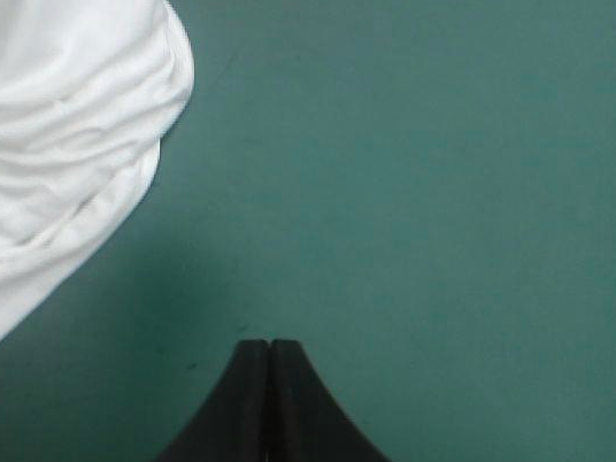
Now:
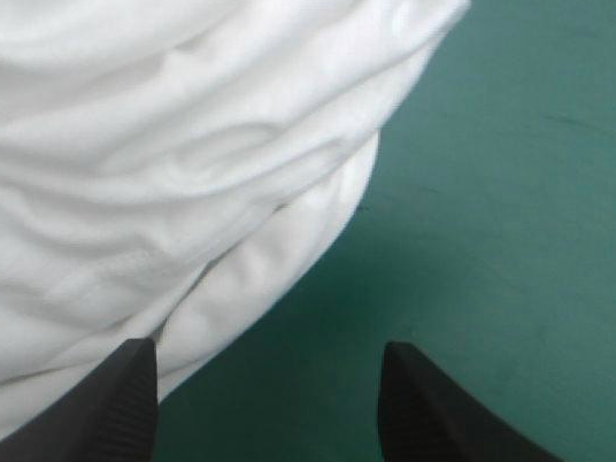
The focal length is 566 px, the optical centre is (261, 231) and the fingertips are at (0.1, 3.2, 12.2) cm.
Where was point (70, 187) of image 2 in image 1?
[10, 157]
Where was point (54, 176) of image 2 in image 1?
[6, 156]
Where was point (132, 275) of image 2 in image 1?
[38, 206]
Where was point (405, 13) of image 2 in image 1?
[160, 91]
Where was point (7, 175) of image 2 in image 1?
out of view
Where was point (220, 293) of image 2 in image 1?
[83, 219]
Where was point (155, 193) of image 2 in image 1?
[49, 160]
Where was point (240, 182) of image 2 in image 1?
[89, 156]
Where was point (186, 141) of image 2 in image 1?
[63, 137]
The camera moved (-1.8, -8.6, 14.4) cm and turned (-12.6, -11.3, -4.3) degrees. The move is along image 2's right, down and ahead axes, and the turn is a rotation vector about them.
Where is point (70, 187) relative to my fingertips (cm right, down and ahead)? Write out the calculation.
In image 1: (10, 157)
Lens distortion: small
Corrected for the turn = (10, 157) rotated by (12.6, 11.3, 4.3) degrees = (135, 19)
Disparity in y = 19 - 187 = -168 px
Pixels from centre = 19 - 231 = -212 px
Depth = (focal length * move down - pixels from centre * move ahead) / disparity = (566 * (-8.6) - (-212) * 14.4) / (-168) = (-4867.6 - (-3052.8)) / (-168) = -1814.8 / (-168) = 10.8 cm
Right of the camera = (x - centre x) * depth / focal length = (70 - 261) * 10.8 / 566 = -3.6 cm
Down from the camera = (y - centre y) * depth / focal length = (187 - 231) * 10.8 / 566 = -0.8 cm
Offset = (right, down, depth) - fingertips = (-3.6, -0.8, 10.8) - (0.1, 3.2, 12.2) = (-3.7, -4.0, -1.4) cm
Between the fingers? no
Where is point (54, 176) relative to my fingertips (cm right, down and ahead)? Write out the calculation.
In image 1: (6, 156)
Lens distortion: small
Corrected for the turn = (6, 156) rotated by (12.6, 11.3, 4.3) degrees = (132, 18)
Disparity in y = 18 - 176 = -158 px
Pixels from centre = 18 - 231 = -213 px
Depth = (focal length * move down - pixels from centre * move ahead) / disparity = (566 * (-8.6) - (-213) * 14.4) / (-158) = (-4867.6 - (-3067.2)) / (-158) = -1800.4 / (-158) = 11.4 cm
Right of the camera = (x - centre x) * depth / focal length = (54 - 261) * 11.4 / 566 = -4.2 cm
Down from the camera = (y - centre y) * depth / focal length = (176 - 231) * 11.4 / 566 = -1.1 cm
Offset = (right, down, depth) - fingertips = (-4.2, -1.1, 11.4) - (0.1, 3.2, 12.2) = (-4.3, -4.3, -0.8) cm
Between the fingers? no
